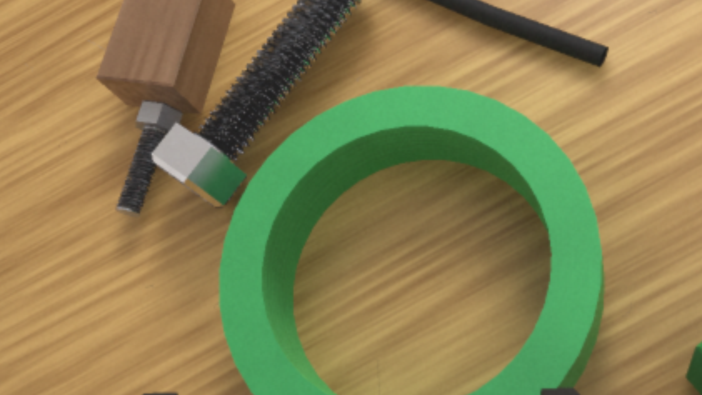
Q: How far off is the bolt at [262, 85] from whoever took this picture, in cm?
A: ~26.9 centimetres
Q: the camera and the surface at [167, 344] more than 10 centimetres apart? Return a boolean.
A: True
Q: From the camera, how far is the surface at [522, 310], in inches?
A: ~9.5 inches
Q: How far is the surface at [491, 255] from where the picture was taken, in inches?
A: ~9.8 inches
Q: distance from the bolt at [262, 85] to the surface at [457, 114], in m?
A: ~0.062 metres
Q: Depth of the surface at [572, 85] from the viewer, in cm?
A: ~26.0 centimetres
